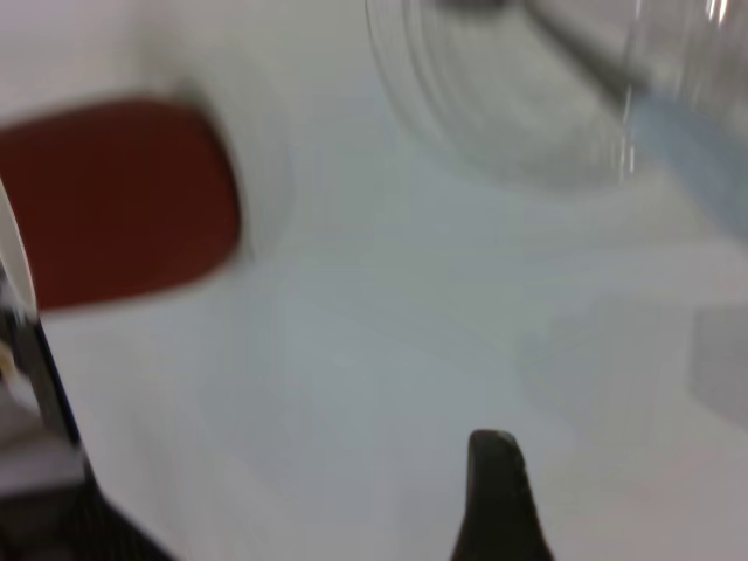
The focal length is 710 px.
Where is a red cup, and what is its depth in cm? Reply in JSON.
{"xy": [117, 199], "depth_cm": 27.8}
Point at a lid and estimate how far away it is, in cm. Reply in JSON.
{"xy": [501, 105], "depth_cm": 17.7}
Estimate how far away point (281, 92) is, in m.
0.26
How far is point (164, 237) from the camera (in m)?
0.29
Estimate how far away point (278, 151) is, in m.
0.27
